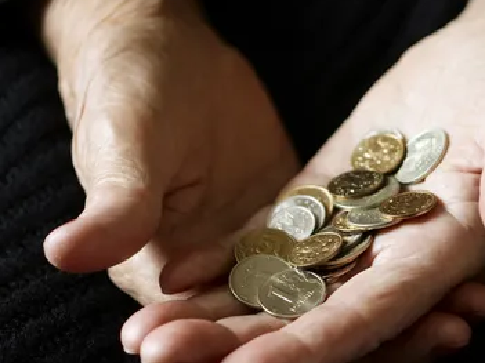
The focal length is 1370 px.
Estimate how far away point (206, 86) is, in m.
0.489
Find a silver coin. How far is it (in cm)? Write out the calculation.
Pixel: (292, 293)
Endpoints: (260, 301), (325, 285)
Span in the image = √((325 − 260)² + (301 − 285)²) = 67 px
Physical span ≈ 2.0 cm
Depth = focal length × physical span / span in the image = 1370 × 2.0 / 67 = 40.9 cm
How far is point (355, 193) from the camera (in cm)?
45.3
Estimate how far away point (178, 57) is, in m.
0.488
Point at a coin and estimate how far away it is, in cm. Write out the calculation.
Pixel: (253, 276)
Endpoints: (232, 294), (277, 257)
Span in the image = √((277 − 232)² + (294 − 257)²) = 58 px
Physical span ≈ 1.8 cm
Depth = focal length × physical span / span in the image = 1370 × 1.8 / 58 = 42.5 cm
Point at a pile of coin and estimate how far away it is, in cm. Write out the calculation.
Pixel: (329, 233)
Endpoints: (241, 300), (442, 131)
Span in the image = √((442 − 241)² + (300 − 131)²) = 263 px
Physical span ≈ 8.4 cm
Depth = focal length × physical span / span in the image = 1370 × 8.4 / 263 = 43.8 cm
